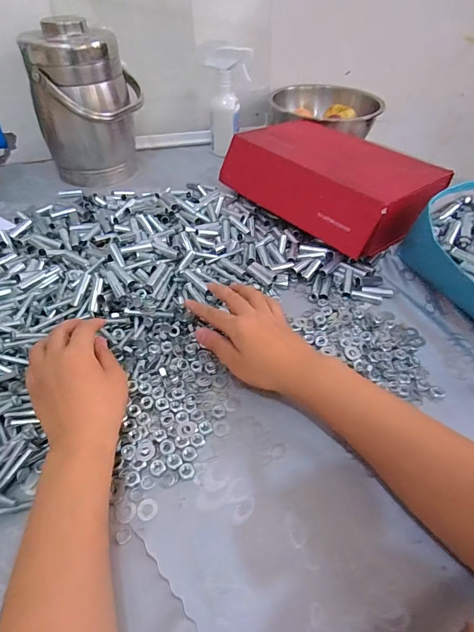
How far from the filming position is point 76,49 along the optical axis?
1.929 feet

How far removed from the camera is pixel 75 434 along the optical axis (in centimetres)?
28.8

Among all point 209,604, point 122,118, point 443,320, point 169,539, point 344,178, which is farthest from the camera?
point 122,118

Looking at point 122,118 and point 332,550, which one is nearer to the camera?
point 332,550

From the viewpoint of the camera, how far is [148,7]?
734 millimetres

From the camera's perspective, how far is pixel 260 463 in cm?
33.1

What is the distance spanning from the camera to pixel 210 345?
384mm

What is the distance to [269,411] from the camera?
0.369 metres

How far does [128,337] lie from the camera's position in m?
0.420

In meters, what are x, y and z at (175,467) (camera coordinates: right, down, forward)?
(-0.052, 0.129, 0.327)

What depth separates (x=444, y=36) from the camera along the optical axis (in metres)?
1.097

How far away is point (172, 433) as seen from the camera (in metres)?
0.349

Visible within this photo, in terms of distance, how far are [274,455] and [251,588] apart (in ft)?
0.323

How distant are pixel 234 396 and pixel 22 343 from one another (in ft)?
0.737

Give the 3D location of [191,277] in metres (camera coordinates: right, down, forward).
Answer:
(-0.055, -0.047, 0.464)

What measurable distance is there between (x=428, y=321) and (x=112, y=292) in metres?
0.375

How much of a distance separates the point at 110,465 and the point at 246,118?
0.857 m

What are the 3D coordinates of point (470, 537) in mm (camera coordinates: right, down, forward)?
(159, 151, 260)

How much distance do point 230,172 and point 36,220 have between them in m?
0.314

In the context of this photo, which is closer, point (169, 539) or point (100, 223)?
point (169, 539)

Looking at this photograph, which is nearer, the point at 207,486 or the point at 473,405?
the point at 207,486

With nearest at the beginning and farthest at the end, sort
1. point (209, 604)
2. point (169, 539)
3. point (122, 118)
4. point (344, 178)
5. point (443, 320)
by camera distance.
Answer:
point (209, 604)
point (169, 539)
point (443, 320)
point (344, 178)
point (122, 118)

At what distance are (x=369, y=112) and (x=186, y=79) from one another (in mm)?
401
